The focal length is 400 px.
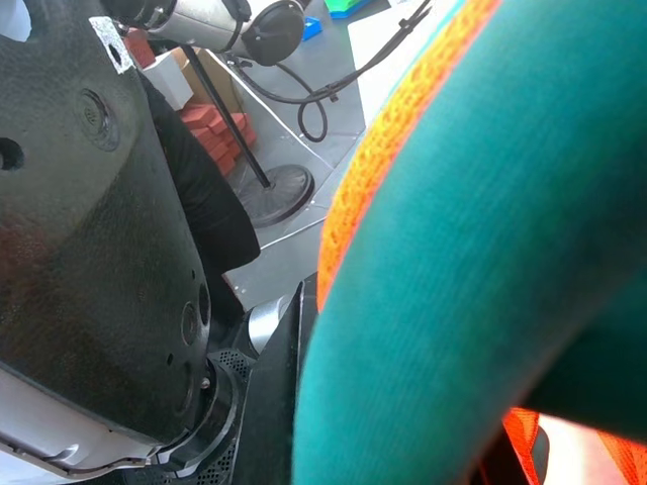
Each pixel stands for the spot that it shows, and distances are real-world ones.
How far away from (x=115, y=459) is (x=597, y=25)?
0.740 ft

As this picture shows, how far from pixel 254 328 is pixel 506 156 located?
0.409 meters

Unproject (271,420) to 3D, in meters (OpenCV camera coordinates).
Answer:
(-0.007, 0.028, 0.062)

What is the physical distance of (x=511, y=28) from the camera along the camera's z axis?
1.86 inches

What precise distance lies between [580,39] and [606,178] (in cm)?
1.6

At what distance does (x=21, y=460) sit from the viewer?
13.9 centimetres

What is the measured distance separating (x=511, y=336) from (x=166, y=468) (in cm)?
28.6

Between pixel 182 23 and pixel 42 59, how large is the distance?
0.202 metres

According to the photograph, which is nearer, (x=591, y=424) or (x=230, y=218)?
(x=591, y=424)

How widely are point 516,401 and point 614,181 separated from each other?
1.26 inches

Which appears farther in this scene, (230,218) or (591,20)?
(230,218)

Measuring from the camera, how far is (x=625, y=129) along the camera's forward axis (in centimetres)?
4.4

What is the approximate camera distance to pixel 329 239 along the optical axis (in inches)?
2.50

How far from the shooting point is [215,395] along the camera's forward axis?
287 mm

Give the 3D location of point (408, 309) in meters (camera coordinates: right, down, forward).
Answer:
(0.012, 0.009, 0.052)

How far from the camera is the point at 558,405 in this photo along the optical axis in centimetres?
5.9

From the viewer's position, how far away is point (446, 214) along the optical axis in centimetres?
5.0

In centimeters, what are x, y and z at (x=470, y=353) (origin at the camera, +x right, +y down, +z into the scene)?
(2.0, 1.4, 5.1)

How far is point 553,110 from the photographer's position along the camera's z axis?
4.5 cm

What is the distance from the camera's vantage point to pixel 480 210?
48 millimetres
